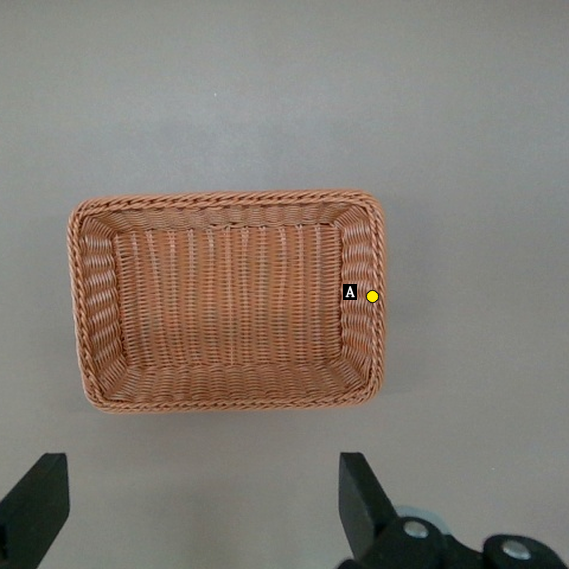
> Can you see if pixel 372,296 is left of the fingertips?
No
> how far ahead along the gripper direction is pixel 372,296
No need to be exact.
350mm
